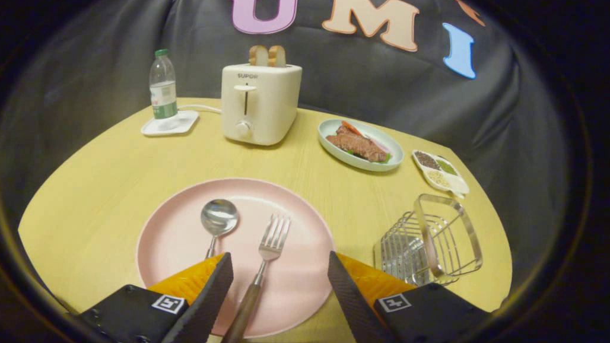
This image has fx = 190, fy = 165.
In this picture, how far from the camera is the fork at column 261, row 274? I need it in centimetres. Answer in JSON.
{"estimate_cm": 16.2}
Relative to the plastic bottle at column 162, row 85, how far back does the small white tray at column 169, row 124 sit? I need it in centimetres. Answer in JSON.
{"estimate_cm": 7.2}
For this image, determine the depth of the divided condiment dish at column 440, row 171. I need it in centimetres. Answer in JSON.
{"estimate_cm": 38.1}
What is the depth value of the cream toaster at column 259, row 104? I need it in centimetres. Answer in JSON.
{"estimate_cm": 30.2}
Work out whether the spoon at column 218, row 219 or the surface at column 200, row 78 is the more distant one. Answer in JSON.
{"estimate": "surface at column 200, row 78"}
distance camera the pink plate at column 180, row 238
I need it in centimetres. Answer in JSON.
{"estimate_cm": 17.2}
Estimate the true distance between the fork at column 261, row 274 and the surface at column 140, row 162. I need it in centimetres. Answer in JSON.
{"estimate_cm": 31.8}
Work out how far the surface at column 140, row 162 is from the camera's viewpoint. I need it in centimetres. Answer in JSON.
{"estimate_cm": 26.9}
